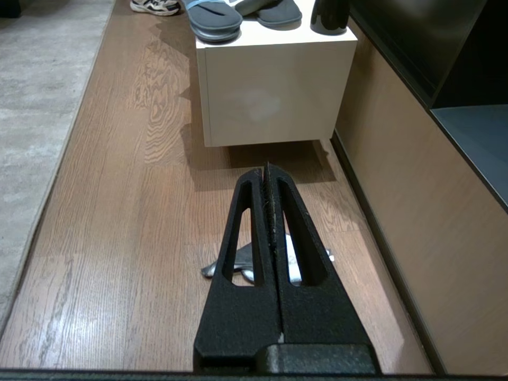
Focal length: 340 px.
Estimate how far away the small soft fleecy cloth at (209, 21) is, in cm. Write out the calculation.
Real span ≈ 12.3 cm
Opposite edges: (189, 21), (242, 21)
Span in the image = 242 − 189 = 53 px
Distance from the camera = focal length × real span ÷ span in the image = 340 × 12.3 ÷ 53 = 78.9 cm
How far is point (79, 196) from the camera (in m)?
0.991
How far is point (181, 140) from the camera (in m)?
1.163
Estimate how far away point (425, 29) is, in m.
0.661
